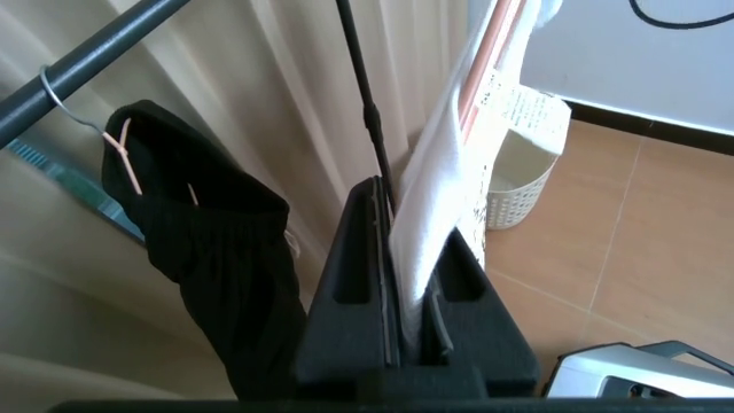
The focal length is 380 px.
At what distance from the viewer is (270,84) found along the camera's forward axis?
78.8cm

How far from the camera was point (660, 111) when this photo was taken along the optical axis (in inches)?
51.76

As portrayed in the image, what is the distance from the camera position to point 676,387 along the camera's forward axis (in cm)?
82.2

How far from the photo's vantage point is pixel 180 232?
341 millimetres

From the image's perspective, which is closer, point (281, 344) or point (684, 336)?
point (281, 344)

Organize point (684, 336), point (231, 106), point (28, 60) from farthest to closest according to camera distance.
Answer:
point (684, 336) > point (231, 106) > point (28, 60)

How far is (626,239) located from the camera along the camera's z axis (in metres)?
1.277

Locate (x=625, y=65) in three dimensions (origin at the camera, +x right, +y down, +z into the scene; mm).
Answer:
(891, -482, 1251)

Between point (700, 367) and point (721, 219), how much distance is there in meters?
0.650

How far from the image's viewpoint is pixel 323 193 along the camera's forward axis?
1.166m

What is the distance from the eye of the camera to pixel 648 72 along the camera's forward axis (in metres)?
1.229

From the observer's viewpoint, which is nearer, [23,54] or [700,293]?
[23,54]

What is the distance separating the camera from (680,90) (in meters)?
1.219

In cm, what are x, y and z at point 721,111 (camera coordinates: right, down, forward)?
(116.7, -31.2, 120.0)

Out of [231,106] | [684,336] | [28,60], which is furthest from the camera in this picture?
[684,336]

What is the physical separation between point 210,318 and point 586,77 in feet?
4.999

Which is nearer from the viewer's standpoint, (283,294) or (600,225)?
(283,294)

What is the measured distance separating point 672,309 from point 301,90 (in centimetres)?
127.1

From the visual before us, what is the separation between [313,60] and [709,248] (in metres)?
1.362

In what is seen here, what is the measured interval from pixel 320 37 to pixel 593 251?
1.135 m

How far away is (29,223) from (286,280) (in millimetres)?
378

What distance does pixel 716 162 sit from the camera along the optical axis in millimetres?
1322

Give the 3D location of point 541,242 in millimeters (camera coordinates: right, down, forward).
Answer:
(647, 126, 1343)
